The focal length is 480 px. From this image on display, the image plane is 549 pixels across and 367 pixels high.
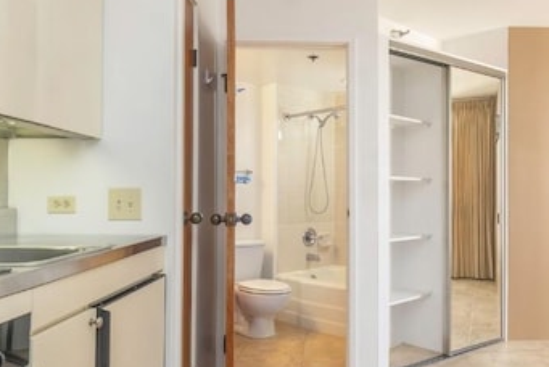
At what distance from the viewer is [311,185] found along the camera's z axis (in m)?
4.96

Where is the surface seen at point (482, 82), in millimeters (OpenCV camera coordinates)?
(1525, -738, 3329)

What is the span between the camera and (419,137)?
3.20m

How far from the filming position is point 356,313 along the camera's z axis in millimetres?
2761

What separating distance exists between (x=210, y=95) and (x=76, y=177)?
2.99 ft

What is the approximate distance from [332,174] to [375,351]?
2.46 metres

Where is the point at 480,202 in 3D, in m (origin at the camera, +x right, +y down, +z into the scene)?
(1.51, 0.14, 3.32)

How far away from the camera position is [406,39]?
3.73 m

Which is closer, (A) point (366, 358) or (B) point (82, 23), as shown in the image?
(B) point (82, 23)

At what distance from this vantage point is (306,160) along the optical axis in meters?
4.97

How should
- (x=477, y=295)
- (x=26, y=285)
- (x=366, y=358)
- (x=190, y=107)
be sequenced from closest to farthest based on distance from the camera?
(x=26, y=285) < (x=190, y=107) < (x=366, y=358) < (x=477, y=295)

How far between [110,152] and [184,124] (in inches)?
12.1

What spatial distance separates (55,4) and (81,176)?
2.09 feet

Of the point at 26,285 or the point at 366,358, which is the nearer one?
the point at 26,285

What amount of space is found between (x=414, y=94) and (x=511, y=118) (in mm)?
857

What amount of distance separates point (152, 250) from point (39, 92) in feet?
2.09

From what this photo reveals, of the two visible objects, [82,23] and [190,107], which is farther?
[190,107]

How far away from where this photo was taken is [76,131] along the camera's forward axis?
186 cm

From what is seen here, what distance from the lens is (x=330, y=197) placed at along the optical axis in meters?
4.94

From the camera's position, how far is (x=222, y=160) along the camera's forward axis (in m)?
2.93

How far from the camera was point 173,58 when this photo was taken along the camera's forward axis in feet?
6.63

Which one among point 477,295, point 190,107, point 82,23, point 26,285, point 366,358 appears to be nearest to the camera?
point 26,285

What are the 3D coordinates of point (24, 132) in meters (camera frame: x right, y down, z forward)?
(-0.89, -0.18, 1.96)
